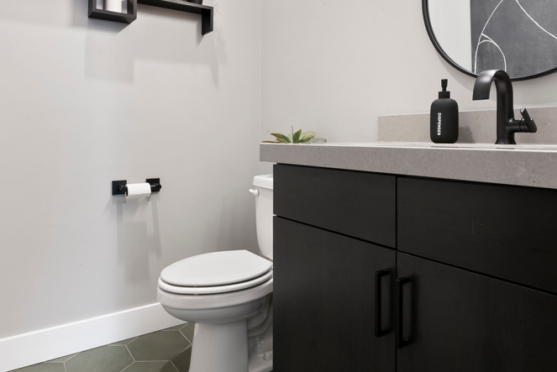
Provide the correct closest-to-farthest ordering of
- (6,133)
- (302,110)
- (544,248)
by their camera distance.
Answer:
(544,248) < (6,133) < (302,110)

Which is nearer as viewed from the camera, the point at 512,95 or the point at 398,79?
the point at 512,95

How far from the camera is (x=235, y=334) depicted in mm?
1706

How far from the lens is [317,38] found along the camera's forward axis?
2.02m

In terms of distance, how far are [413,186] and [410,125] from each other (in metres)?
0.73

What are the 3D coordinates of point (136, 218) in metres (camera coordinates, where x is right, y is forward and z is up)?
(-0.69, 2.05, -0.16)

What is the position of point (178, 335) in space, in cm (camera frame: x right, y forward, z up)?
(-49, 211, -72)

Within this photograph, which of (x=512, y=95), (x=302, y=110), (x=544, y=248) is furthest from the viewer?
(x=302, y=110)

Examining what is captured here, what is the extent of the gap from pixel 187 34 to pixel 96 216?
101 centimetres

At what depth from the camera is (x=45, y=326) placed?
185 cm

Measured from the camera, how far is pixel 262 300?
1.69 m

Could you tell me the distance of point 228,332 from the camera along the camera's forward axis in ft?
5.54

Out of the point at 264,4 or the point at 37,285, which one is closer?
the point at 37,285

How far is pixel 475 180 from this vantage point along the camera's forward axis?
80 centimetres

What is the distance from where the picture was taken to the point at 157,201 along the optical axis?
2103 millimetres

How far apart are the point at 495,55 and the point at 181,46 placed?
1.42 metres

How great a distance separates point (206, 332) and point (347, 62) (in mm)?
1266

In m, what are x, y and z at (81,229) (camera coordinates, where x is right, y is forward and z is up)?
(-0.89, 1.90, -0.20)

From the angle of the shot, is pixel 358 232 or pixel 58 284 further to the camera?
pixel 58 284

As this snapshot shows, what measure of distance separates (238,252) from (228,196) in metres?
0.49

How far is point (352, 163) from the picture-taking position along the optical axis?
104cm

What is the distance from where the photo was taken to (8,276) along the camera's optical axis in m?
1.75

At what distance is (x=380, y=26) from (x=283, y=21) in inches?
25.8
